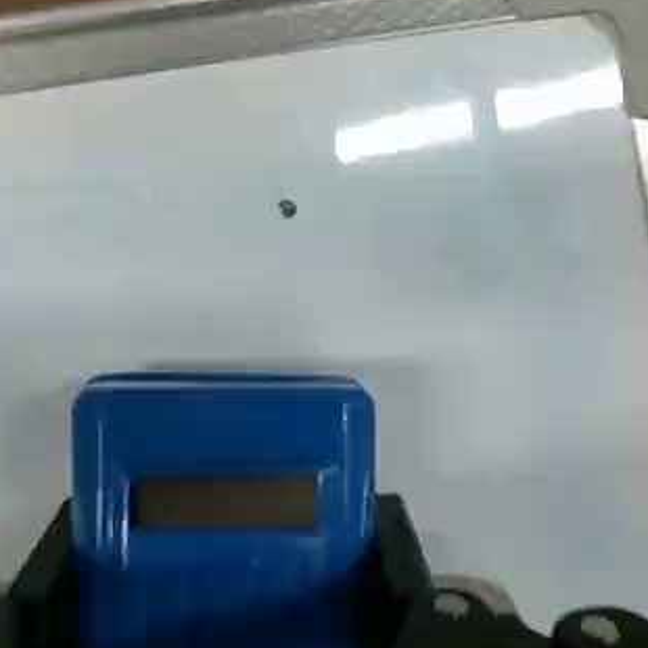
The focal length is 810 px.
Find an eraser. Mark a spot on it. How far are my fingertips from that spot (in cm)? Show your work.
Where the fingertips would meet: at (238, 523), depth ≈ 15.6 cm
Eraser: at (222, 521), depth ≈ 13.1 cm
Ahead = object depth − fingertip depth = 13.1 − 15.6 = -2.5 cm
Right of the fingertips ≈ -0.1 cm
Down from the fingertips ≈ -0.9 cm
Distance = √(ahead² + right² + down²) = √((-2.5)² + (-0.1)² + (-0.9)²) = 2.7 cm
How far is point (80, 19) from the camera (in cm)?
16.4
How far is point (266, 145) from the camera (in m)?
0.170
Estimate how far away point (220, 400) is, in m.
0.132
